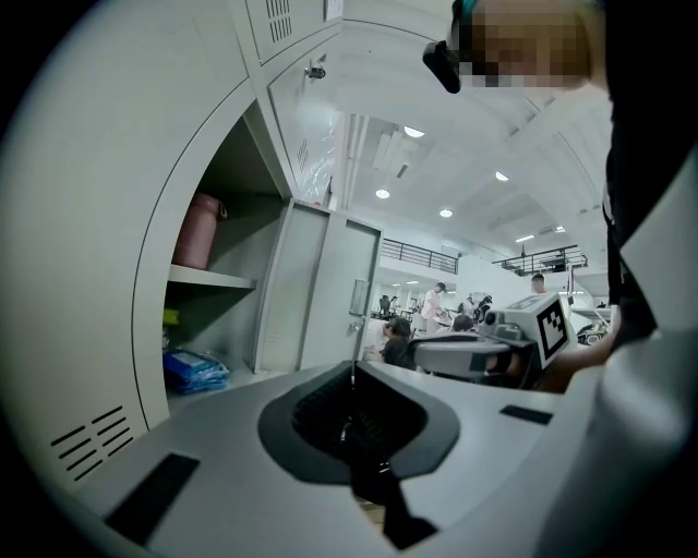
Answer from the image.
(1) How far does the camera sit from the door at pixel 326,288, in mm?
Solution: About 391 millimeters.
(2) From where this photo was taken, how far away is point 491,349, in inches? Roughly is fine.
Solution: About 5 inches.
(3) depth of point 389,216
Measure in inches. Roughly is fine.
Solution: About 245 inches.
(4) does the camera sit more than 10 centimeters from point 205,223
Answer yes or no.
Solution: Yes.
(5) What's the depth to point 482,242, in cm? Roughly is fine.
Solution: About 579 centimeters.
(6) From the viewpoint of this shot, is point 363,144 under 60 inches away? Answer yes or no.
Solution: No.
